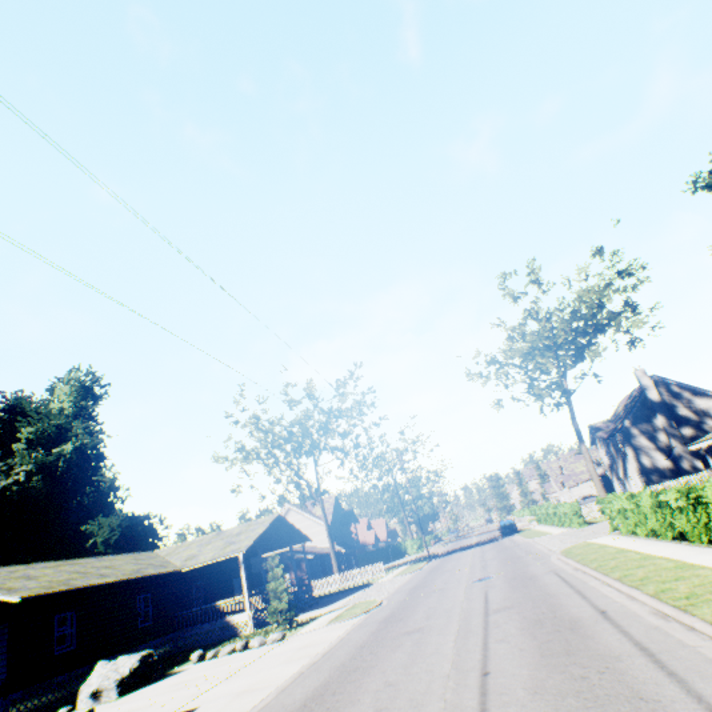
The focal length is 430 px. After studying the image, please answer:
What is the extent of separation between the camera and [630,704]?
5.02 metres

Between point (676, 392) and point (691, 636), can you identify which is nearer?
point (691, 636)

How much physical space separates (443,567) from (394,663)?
2225 centimetres

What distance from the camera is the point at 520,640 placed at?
28.6 feet

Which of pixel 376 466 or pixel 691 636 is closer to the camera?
pixel 691 636

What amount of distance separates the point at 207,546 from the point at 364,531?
4788 centimetres

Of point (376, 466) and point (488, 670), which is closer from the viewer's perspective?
point (488, 670)

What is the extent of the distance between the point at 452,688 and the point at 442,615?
23.2 feet

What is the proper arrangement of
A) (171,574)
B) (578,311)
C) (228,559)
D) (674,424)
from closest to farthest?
(171,574), (228,559), (578,311), (674,424)

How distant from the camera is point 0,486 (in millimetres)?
34295

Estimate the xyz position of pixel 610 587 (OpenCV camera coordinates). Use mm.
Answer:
(7021, 6421, 11040)

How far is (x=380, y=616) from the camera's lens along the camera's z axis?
16671 millimetres

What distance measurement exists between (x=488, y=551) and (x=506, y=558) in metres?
8.64

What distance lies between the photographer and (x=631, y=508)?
57.3ft

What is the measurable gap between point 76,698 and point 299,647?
1198 centimetres

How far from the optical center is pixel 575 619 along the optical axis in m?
9.11

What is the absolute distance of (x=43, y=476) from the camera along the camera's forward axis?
3874cm

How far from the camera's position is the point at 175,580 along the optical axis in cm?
2683

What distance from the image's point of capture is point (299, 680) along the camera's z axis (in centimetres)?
1061

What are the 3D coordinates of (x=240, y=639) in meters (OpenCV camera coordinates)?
(-6.14, 15.31, 22.21)

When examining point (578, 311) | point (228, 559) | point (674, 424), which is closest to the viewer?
point (228, 559)

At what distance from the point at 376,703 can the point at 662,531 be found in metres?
13.3

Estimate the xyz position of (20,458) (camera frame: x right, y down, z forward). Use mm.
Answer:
(-28099, 8815, 36738)
